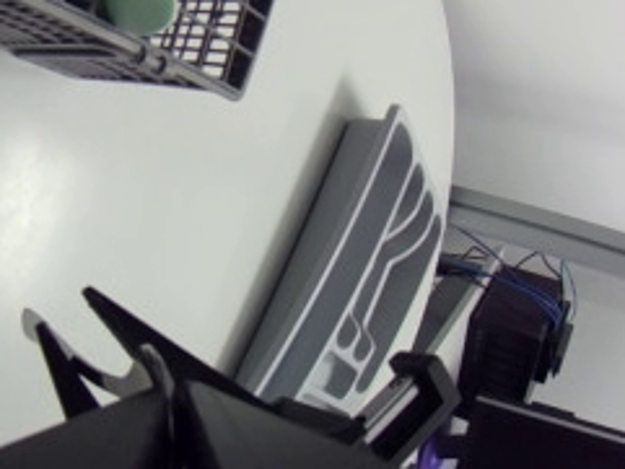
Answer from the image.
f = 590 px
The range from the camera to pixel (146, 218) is 0.39 m.
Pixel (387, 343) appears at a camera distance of 0.77 m.
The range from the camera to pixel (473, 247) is 1.56 m.
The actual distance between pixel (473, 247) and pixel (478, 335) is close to 0.25 m.
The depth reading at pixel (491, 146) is 1.26 m.
